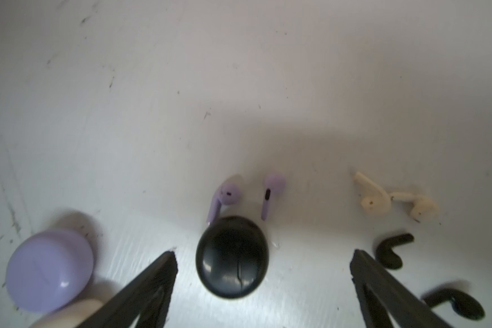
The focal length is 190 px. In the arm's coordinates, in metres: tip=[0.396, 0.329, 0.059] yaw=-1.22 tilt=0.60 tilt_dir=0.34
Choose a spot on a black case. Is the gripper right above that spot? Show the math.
Black case: at (232, 258)
Spot straight below the gripper: (261, 242)
Error right in the image ≈ -0.018 m
Error up in the image ≈ -0.008 m
Image right, in the arm's axes = (cos(yaw), sin(yaw)) = (cos(-1.22), sin(-1.22)) = (0.344, -0.939)
Image up, in the arm's axes = (-sin(yaw), cos(yaw)) = (0.939, 0.344)
Move = error right × image right + error up × image up = -0.018 × (0.344, -0.939) + (-0.008) × (0.939, 0.344) = (-0.014, 0.014) m
New position = tip + move = (0.396, 0.329) + (-0.014, 0.014) = (0.382, 0.343) m
Distance to move = √((-0.014)² + 0.014²) = 0.01980 m
Lined up (within 0.02 m)? 0.01980 < 0.02, so yes
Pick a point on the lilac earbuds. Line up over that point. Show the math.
Lilac earbuds: at (228, 195)
Spot straight below the gripper: (261, 242)
Error right in the image ≈ -0.024 m
Error up in the image ≈ 0.028 m
Image right, in the arm's axes = (cos(yaw), sin(yaw)) = (cos(-1.22), sin(-1.22)) = (0.344, -0.939)
Image up, in the arm's axes = (-sin(yaw), cos(yaw)) = (0.939, 0.344)
Move = error right × image right + error up × image up = -0.024 × (0.344, -0.939) + 0.028 × (0.939, 0.344) = (0.018, 0.032) m
New position = tip + move = (0.396, 0.329) + (0.018, 0.032) = (0.414, 0.361) m
Distance to move = √(0.018² + 0.032²) = 0.037 m
Lined up already (within 0.02 m)? 0.037 ≥ 0.02, so no
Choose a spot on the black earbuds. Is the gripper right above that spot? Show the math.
Black earbuds: at (388, 252)
Spot straight below the gripper: (261, 242)
Error right in the image ≈ 0.089 m
Error up in the image ≈ -0.009 m
Image right, in the arm's axes = (cos(yaw), sin(yaw)) = (cos(-1.22), sin(-1.22)) = (0.344, -0.939)
Image up, in the arm's axes = (-sin(yaw), cos(yaw)) = (0.939, 0.344)
Move = error right × image right + error up × image up = 0.089 × (0.344, -0.939) + (-0.009) × (0.939, 0.344) = (0.022, -0.087) m
New position = tip + move = (0.396, 0.329) + (0.022, -0.087) = (0.418, 0.242) m
Distance to move = √(0.022² + (-0.087)²) = 0.090 m
Lined up (within 0.02 m)? 0.090 ≥ 0.02, so no
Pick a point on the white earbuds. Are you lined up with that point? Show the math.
White earbuds: at (371, 199)
Spot straight below the gripper: (261, 242)
Error right in the image ≈ 0.079 m
Error up in the image ≈ 0.026 m
Image right, in the arm's axes = (cos(yaw), sin(yaw)) = (cos(-1.22), sin(-1.22)) = (0.344, -0.939)
Image up, in the arm's axes = (-sin(yaw), cos(yaw)) = (0.939, 0.344)
Move = error right × image right + error up × image up = 0.079 × (0.344, -0.939) + 0.026 × (0.939, 0.344) = (0.052, -0.065) m
New position = tip + move = (0.396, 0.329) + (0.052, -0.065) = (0.448, 0.264) m
Distance to move = √(0.052² + (-0.065)²) = 0.083 m
Lined up (within 0.02 m)? 0.083 ≥ 0.02, so no
